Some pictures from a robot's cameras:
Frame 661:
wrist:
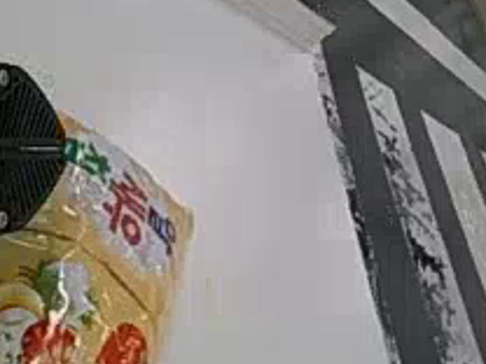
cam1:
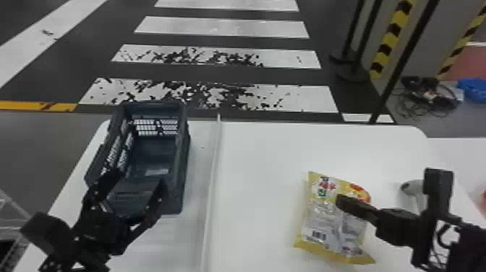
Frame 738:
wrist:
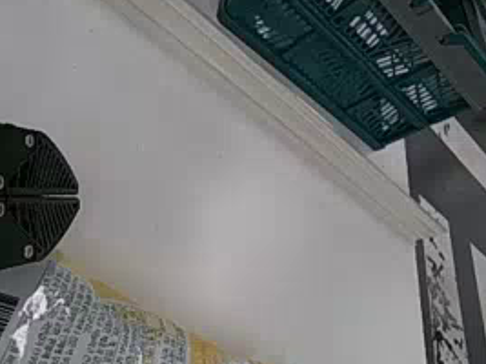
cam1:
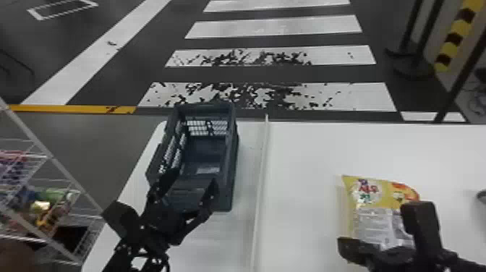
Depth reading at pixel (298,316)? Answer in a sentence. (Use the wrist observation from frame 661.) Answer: In camera coordinates, pixel (298,316) has a depth of 0.41 meters.
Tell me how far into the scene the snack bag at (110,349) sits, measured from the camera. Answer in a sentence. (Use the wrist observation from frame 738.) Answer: The snack bag at (110,349) lies at roughly 0.17 meters from the camera.
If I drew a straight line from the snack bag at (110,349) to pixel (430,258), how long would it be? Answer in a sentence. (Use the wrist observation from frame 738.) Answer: Pixel (430,258) lies at a distance from the snack bag at (110,349) of about 2.62 meters.
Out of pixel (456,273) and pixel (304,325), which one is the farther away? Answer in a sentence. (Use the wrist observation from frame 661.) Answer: As for pixel (456,273) and pixel (304,325), the farther away is pixel (456,273).
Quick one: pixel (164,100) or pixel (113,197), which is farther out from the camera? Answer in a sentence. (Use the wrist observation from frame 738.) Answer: Between pixel (113,197) and pixel (164,100), the more distant from the lens is pixel (164,100).
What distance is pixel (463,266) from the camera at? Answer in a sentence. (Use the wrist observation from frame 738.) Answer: Pixel (463,266) appears at a camera distance of 2.81 meters.
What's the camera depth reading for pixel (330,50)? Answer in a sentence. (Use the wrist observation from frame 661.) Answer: From the lens, pixel (330,50) is about 2.67 meters away.
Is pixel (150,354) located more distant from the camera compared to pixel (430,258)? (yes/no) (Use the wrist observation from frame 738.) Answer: No.
